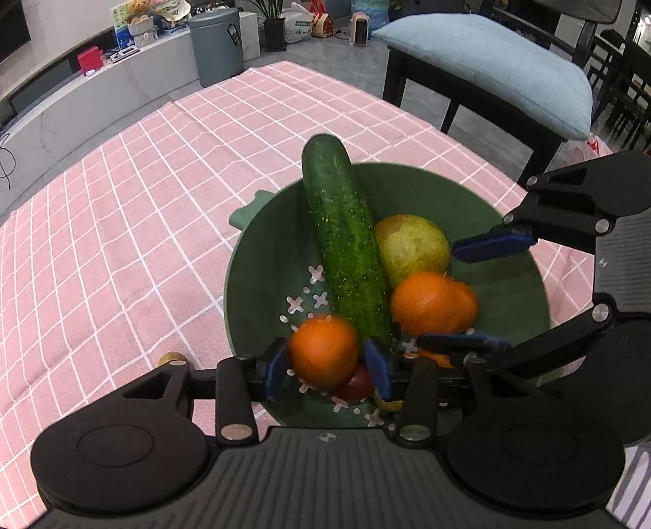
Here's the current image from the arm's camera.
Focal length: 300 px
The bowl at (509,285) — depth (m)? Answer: 0.193
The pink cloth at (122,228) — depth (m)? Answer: 0.285
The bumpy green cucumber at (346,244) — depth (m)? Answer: 0.181
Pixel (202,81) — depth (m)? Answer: 1.308
